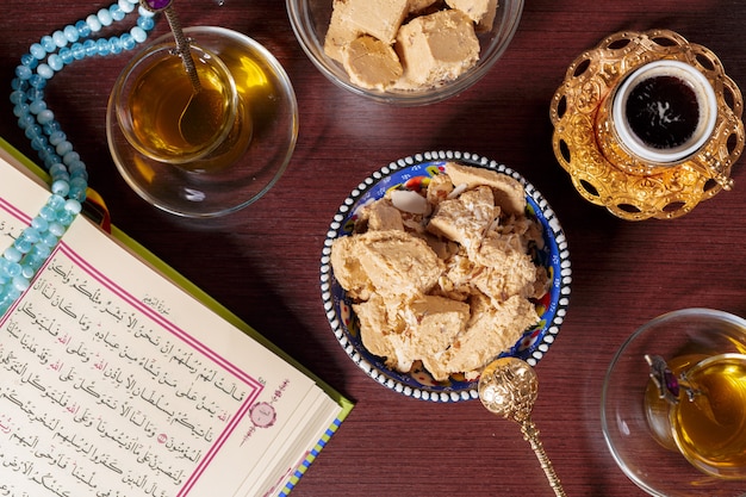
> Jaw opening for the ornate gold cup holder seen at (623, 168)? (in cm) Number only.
11.2
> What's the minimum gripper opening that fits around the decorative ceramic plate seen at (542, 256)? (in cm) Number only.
14.7
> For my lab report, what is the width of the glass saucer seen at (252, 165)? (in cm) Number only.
11.2
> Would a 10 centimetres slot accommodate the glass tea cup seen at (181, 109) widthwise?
Yes.
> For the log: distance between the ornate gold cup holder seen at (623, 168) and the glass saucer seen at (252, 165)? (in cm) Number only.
22.1
